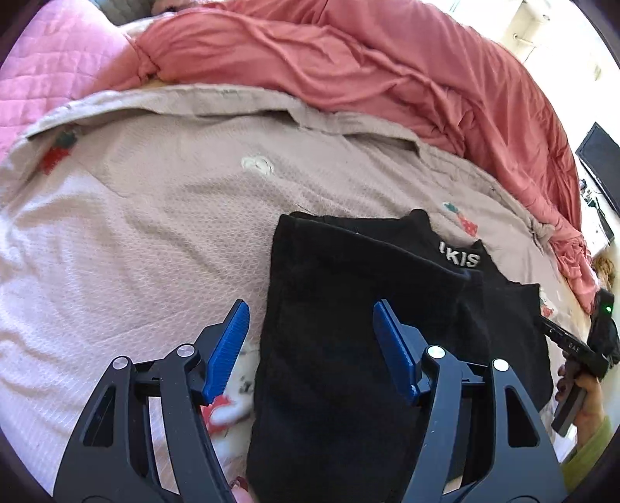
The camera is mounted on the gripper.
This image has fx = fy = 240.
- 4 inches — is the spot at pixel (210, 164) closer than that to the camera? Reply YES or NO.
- NO
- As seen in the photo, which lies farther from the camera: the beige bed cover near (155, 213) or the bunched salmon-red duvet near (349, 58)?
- the bunched salmon-red duvet
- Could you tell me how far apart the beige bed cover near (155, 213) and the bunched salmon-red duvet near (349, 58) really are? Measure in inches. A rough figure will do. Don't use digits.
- fifteen inches
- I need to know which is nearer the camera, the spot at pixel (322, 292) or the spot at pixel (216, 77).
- the spot at pixel (322, 292)
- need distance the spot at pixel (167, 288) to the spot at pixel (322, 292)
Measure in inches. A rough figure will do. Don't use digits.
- four inches
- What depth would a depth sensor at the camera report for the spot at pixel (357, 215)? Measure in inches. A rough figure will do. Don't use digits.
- nine inches
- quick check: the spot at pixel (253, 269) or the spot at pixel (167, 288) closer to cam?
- the spot at pixel (167, 288)
